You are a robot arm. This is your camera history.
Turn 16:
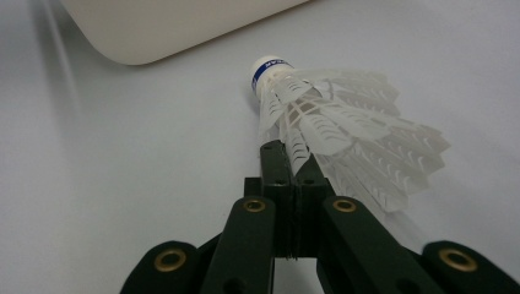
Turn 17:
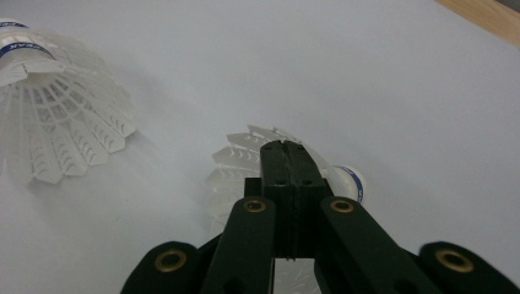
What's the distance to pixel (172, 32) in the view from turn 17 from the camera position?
The depth is 193 mm.
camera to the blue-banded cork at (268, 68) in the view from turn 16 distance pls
Roughly 129 mm.
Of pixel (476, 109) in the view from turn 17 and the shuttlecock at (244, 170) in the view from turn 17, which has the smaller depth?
The shuttlecock at (244, 170) in the view from turn 17, by the look of it.
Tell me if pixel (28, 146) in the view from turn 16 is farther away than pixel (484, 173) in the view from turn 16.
yes
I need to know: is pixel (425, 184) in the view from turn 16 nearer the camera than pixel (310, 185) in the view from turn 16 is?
no
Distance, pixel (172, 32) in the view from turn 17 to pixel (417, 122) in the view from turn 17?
Best guess: 185 mm.
